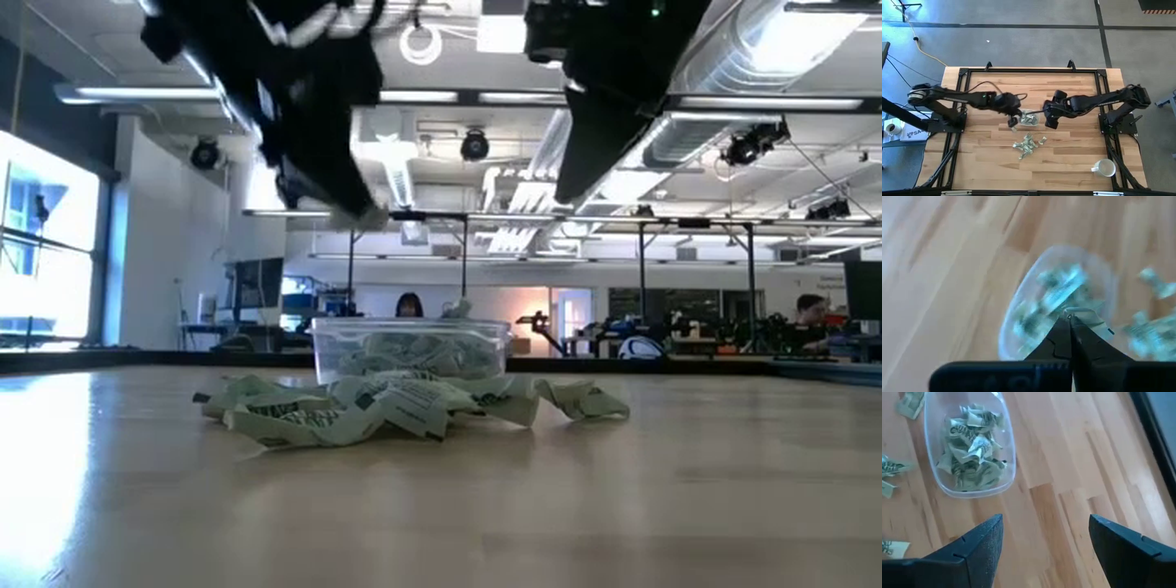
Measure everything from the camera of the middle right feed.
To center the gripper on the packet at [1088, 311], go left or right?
Right.
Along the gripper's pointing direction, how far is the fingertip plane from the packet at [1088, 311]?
Approximately 95 millimetres.
